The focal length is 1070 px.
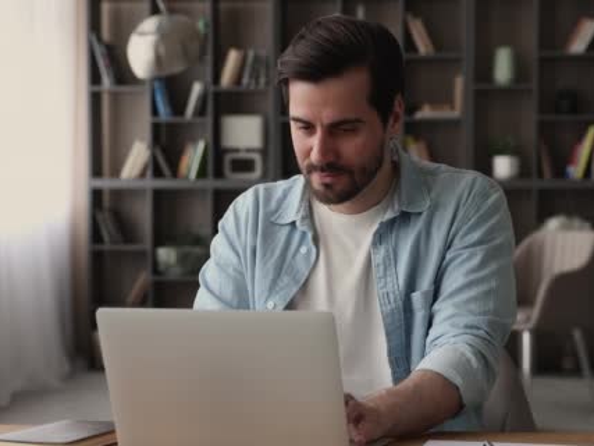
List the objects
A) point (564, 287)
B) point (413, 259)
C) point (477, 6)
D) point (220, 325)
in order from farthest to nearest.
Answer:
1. point (477, 6)
2. point (564, 287)
3. point (413, 259)
4. point (220, 325)

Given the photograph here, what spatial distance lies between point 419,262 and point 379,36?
15.4 inches

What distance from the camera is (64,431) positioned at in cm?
151

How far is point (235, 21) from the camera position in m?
6.36

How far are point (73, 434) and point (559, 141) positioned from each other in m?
5.02

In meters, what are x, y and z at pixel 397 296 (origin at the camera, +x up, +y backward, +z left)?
(-0.13, -1.85, -0.17)

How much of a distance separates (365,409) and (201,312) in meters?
0.31

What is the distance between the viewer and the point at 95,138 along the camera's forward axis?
6.29 metres

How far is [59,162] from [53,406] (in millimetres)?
1525

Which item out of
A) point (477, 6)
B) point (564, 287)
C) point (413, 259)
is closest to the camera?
point (413, 259)

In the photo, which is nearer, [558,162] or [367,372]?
[367,372]

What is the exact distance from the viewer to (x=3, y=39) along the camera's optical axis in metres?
5.28

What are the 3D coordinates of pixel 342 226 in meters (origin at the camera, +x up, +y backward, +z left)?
(-0.01, -1.95, -0.08)

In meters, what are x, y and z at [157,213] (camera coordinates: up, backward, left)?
(0.05, -6.41, 0.83)

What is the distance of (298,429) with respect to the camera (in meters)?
1.25

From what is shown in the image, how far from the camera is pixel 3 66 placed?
208 inches

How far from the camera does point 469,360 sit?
1635 millimetres

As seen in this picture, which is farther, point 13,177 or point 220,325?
point 13,177

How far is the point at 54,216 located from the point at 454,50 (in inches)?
96.2

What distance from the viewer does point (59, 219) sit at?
6.03m

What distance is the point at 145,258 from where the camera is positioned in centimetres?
655

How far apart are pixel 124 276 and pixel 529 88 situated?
8.67ft

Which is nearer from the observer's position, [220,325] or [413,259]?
[220,325]
